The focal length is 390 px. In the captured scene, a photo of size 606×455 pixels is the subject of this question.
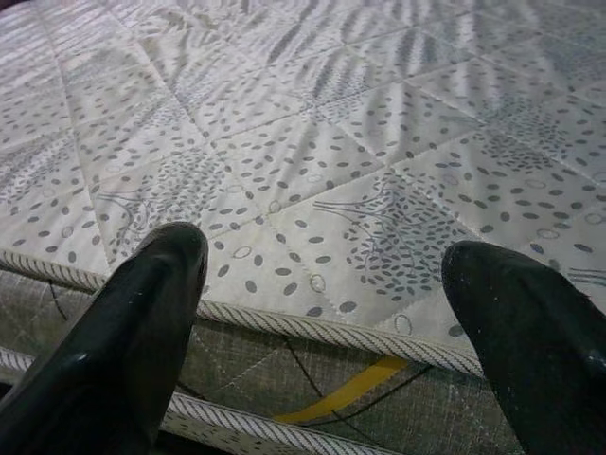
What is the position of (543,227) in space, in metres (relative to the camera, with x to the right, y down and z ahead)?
(0.142, 0.000, 0.227)

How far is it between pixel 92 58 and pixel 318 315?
45.2cm

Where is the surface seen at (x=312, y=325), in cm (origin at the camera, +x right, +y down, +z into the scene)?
(0.4, 4.9, 19.3)

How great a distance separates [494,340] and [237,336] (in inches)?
5.87

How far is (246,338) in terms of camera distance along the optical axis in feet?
0.659

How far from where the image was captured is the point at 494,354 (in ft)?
0.253

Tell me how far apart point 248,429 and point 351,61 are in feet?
1.156

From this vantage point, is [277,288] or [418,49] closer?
[277,288]

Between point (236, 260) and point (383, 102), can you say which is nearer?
point (236, 260)

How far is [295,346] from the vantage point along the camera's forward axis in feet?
0.638

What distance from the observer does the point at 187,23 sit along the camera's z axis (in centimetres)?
52.8

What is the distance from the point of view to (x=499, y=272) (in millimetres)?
78

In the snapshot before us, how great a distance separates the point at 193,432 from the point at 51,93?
372mm

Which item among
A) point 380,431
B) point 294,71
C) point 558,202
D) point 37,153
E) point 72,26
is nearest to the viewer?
point 380,431

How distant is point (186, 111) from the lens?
35.2 cm

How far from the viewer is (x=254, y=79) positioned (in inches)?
15.27

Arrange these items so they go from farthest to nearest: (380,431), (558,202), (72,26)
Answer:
(72,26)
(558,202)
(380,431)

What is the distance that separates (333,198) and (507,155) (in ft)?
0.435

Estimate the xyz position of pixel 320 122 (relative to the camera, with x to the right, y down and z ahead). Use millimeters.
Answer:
(13, -87, 322)

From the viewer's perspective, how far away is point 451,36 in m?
0.432

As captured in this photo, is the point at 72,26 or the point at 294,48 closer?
the point at 294,48

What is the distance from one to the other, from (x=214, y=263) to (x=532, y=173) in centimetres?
21.9

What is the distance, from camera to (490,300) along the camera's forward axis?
0.079 m
